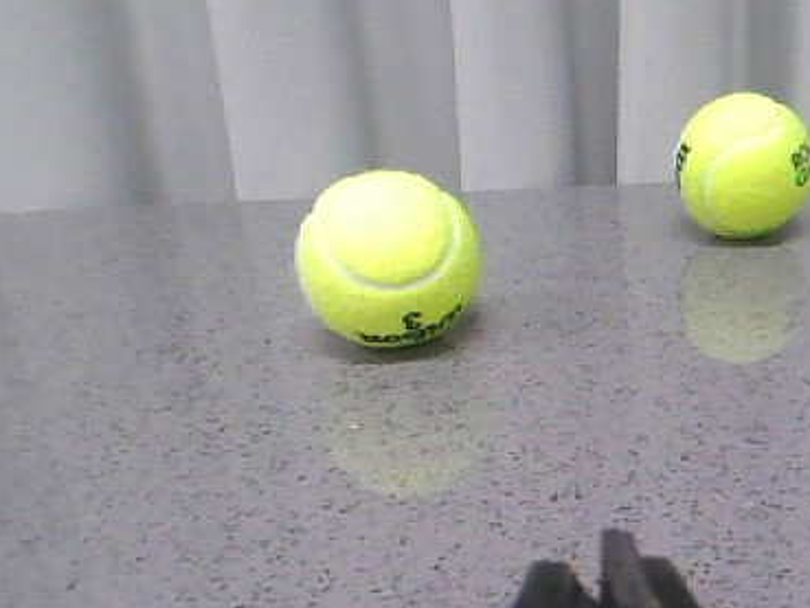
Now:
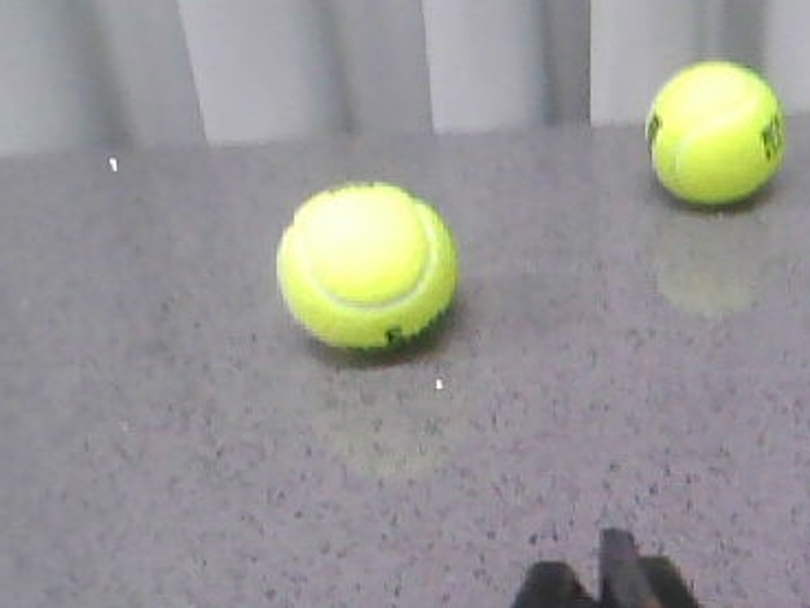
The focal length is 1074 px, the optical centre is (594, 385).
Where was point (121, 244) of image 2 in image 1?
[141, 273]
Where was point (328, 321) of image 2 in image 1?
[344, 302]
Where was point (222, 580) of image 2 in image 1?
[214, 533]
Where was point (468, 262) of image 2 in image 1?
[492, 283]
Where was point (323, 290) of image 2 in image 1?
[340, 267]
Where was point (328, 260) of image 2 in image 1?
[347, 238]
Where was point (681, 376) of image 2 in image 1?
[713, 366]
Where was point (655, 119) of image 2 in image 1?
[683, 148]
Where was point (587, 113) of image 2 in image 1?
[614, 177]
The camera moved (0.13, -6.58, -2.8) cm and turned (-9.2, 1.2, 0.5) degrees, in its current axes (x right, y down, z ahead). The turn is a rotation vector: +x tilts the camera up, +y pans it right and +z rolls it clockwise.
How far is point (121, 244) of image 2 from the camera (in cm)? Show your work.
In image 1: (141, 273)
Lens distortion: small
Without the rotation = (141, 273) rotated by (9.2, -1.2, -0.5) degrees = (98, 97)
Shift in y = 97 - 244 = -147 px
Pixels from centre = 97 - 385 = -288 px
Depth = (focal length × move down - pixels from centre × move ahead) / shift = (1074 × (-6.58) - (-288) × (-2.8)) / (-147) = (-7066.92 - 806.4) / (-147) = -7873.32 / (-147) = 53.6 cm
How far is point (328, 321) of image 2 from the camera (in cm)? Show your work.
In image 1: (344, 302)
Lens distortion: small
Without the rotation = (344, 302) rotated by (9.2, -1.2, -0.5) degrees = (312, 126)
Shift in y = 126 - 321 = -195 px
Pixels from centre = 126 - 385 = -259 px
Depth = (focal length × move down - pixels from centre × move ahead) / shift = (1074 × (-6.58) - (-259) × (-2.8)) / (-195) = (-7066.92 - 725.2) / (-195) = -7792.12 / (-195) = 40.0 cm
